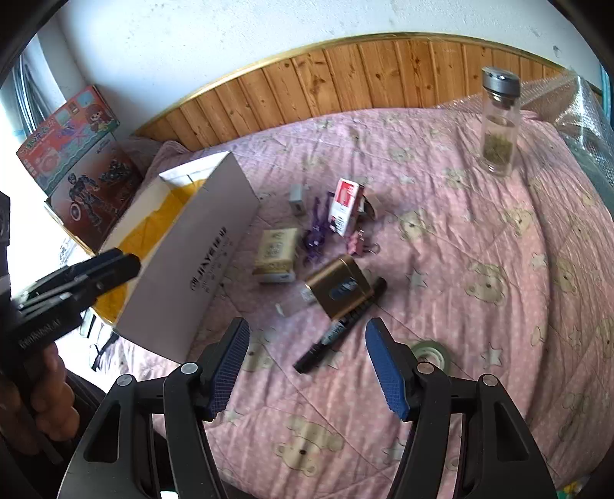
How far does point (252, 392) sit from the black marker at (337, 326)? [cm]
Roughly 11.9 cm.
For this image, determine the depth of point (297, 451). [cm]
Roughly 17.3 cm.
